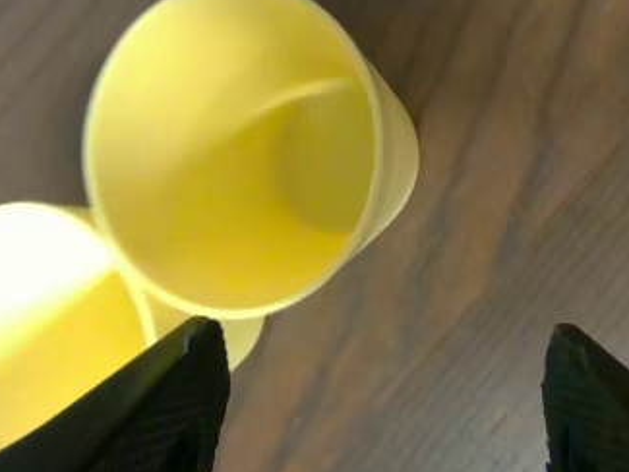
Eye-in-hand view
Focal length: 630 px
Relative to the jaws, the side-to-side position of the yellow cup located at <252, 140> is 1.7 in to the left.
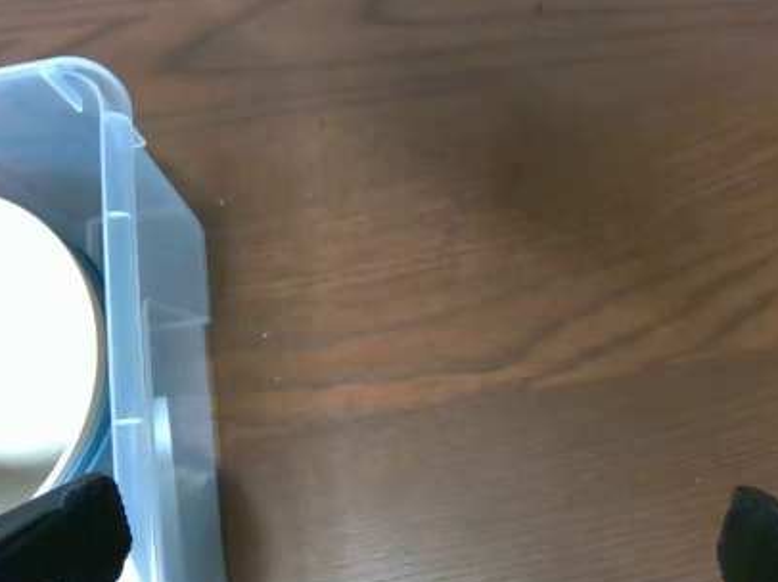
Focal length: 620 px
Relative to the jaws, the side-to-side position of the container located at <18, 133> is 7.2 in to the left.
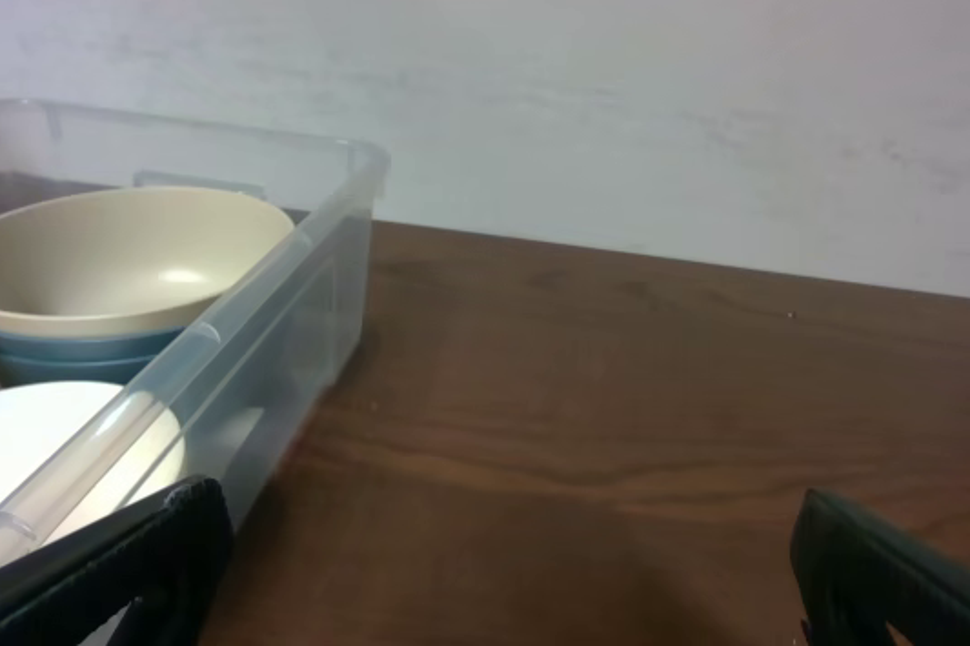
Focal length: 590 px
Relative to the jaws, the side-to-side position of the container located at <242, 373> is 4.0 in to the left.
